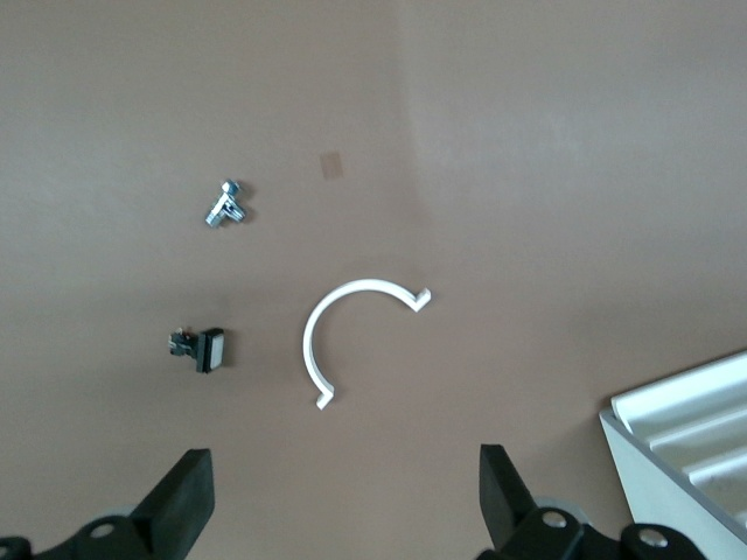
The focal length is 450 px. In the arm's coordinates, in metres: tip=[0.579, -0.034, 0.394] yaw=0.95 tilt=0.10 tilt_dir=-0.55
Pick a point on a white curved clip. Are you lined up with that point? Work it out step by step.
White curved clip: at (369, 285)
Going straight down, the gripper lands at: (366, 276)
Error right in the image ≈ 0.003 m
Error up in the image ≈ -0.010 m
Image right, in the arm's axes = (cos(yaw), sin(yaw)) = (cos(0.95), sin(0.95)) = (0.582, 0.813)
Image up, in the arm's axes = (-sin(yaw), cos(yaw)) = (-0.813, 0.582)
Move = error right · image right + error up · image up = 0.003 · (0.582, 0.813) + (-0.010) · (-0.813, 0.582) = (0.010, -0.003) m
Target = tip + move = (0.579, -0.034) + (0.010, -0.003) = (0.589, -0.037) m
Length of the move = √(0.010² + (-0.003)²) = 0.010 m
Lined up (within 0.02 m)? 0.010 < 0.02, so yes
